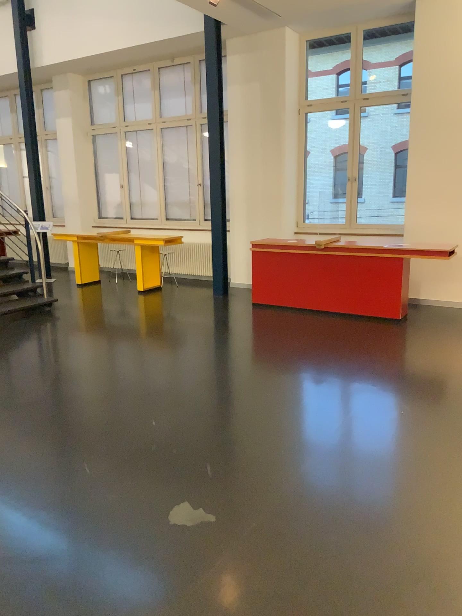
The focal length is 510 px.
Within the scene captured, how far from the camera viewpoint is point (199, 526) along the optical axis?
95.7 inches

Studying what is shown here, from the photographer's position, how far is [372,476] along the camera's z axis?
2807 mm

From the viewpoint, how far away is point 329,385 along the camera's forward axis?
4148mm

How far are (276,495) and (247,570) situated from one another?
566 millimetres

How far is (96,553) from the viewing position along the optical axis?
2254mm

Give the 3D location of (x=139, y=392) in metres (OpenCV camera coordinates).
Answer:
(-0.72, 0.73, 4.09)

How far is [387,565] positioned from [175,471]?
124cm

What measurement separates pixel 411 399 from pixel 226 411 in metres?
1.38

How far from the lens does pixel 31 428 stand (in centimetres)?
348

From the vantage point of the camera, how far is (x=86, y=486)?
2.78m

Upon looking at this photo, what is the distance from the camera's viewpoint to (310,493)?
8.78 ft

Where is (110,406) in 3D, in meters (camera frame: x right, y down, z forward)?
(-0.89, 0.78, 3.81)

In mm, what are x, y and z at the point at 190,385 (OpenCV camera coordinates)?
(-330, 692, 4230)

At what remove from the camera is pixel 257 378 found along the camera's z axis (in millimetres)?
4371

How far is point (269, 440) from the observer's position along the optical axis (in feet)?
10.7

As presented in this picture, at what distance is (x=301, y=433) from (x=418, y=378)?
1402 millimetres

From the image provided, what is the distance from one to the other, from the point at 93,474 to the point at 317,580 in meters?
1.40
